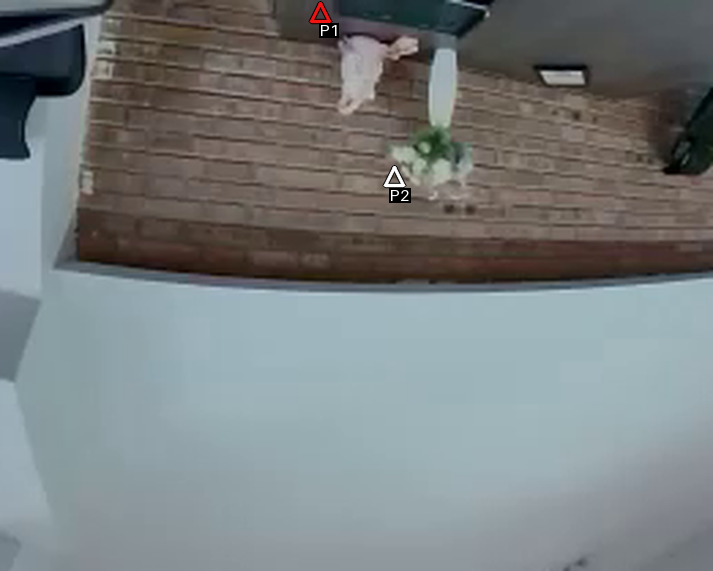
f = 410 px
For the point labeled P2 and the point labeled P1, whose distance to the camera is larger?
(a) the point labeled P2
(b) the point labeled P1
a
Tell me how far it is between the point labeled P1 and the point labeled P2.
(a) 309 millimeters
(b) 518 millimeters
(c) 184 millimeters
b
